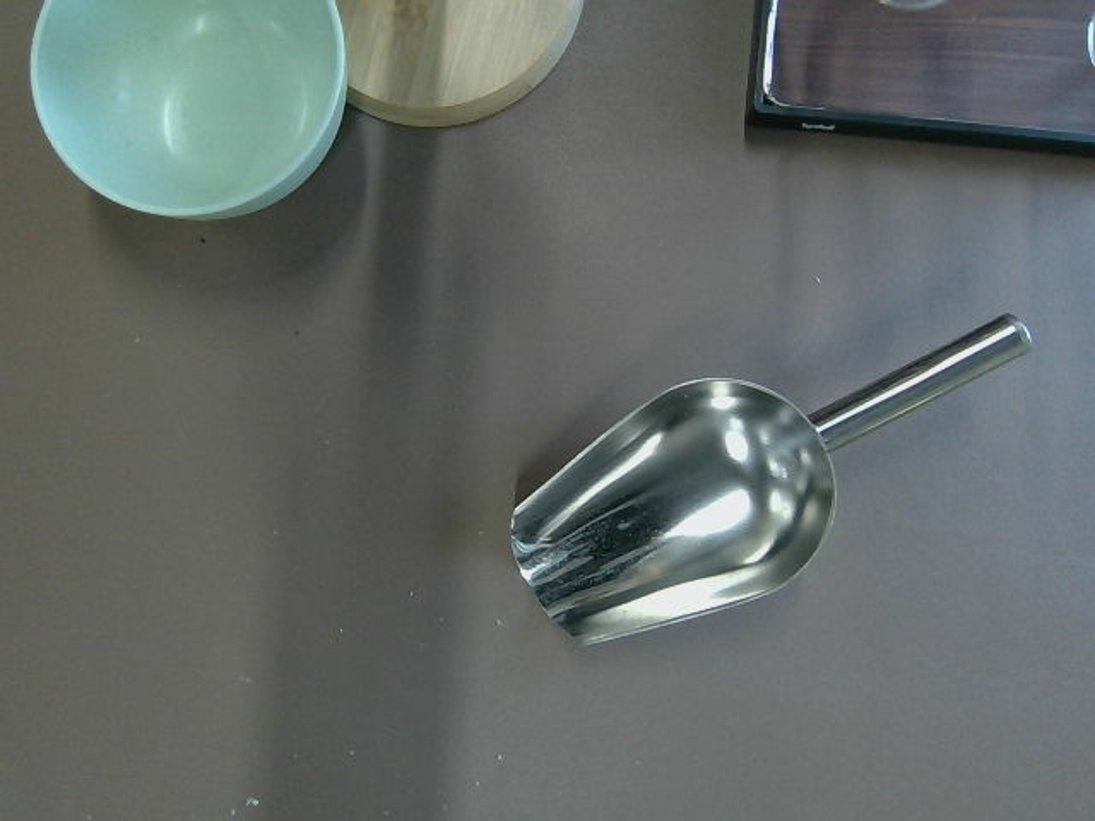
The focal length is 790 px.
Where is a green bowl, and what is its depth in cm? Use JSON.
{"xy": [180, 94], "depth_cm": 38.3}
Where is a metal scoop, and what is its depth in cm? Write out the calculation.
Location: (678, 507)
Opposite edges: (751, 383), (808, 560)
Size in the image = √((808 - 751)² + (560 - 383)²) = 186 px
Actual size ≈ 8.0 cm
Distance from the camera = focal length × actual size / size in the image = 790 × 8.0 / 186 = 34.0 cm
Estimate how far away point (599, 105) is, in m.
0.389
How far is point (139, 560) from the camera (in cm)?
38.1
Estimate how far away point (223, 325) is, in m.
0.386
